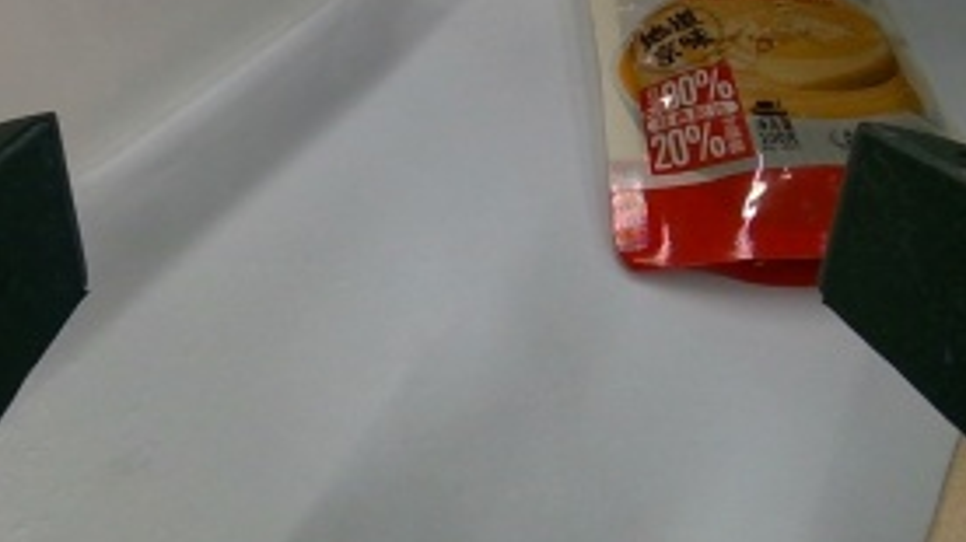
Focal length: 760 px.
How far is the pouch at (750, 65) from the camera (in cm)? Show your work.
True size ≈ 7.8 cm
Edge pixels: (602, 89), (896, 42)
Size in pixels = √((896 - 602)² + (89 - 42)²) = 298 px
Depth = focal length · true size / size in pixels = 760 · 7.8 / 298 = 19.9 cm
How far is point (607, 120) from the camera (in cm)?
19.8
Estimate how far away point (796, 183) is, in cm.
16.7
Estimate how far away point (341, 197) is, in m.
0.195
